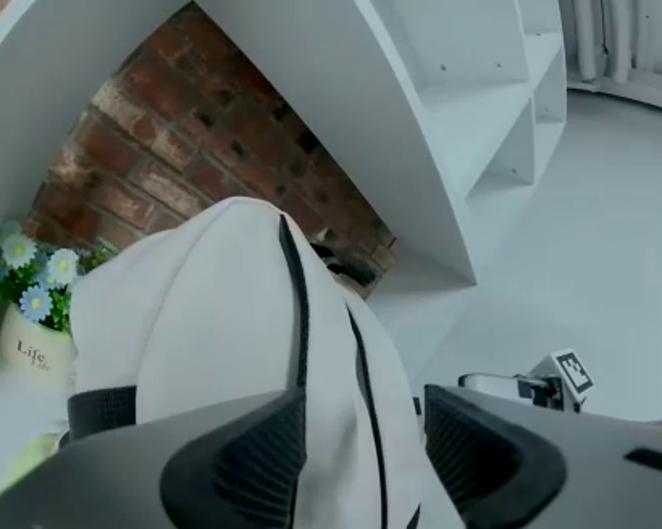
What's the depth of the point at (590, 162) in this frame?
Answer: The depth is 62 cm.
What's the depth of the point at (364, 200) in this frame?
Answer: The depth is 60 cm.
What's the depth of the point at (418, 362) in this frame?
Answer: The depth is 50 cm.
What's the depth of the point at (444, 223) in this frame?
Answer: The depth is 36 cm.
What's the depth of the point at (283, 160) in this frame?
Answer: The depth is 46 cm.
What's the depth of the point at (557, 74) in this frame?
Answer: The depth is 39 cm.
